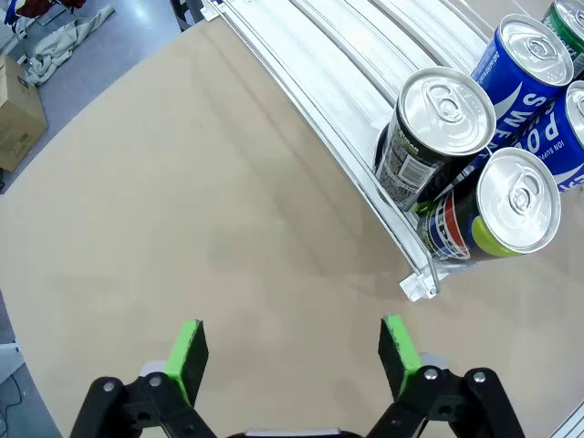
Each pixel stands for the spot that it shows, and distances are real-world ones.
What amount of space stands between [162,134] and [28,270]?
23.6 centimetres

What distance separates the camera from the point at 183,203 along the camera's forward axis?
0.285m

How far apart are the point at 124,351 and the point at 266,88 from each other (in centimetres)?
28.6

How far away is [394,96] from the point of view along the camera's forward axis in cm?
27.3

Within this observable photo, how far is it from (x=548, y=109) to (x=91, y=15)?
247.9cm

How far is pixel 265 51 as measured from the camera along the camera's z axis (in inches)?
11.75

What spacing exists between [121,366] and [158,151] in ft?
0.703

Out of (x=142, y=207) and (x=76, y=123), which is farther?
(x=76, y=123)

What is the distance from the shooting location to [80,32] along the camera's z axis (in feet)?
4.901

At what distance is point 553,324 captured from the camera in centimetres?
22.5

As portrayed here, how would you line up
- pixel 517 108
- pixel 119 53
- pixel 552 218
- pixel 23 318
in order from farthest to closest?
1. pixel 119 53
2. pixel 23 318
3. pixel 517 108
4. pixel 552 218

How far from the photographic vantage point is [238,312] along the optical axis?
0.262m

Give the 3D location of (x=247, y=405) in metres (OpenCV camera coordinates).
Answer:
(-0.039, 0.157, 0.247)

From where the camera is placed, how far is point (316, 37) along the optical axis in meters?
0.295

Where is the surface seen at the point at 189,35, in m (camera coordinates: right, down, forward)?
(-0.121, -0.215, 0.324)

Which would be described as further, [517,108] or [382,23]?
[382,23]

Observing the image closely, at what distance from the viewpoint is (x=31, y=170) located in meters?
0.323
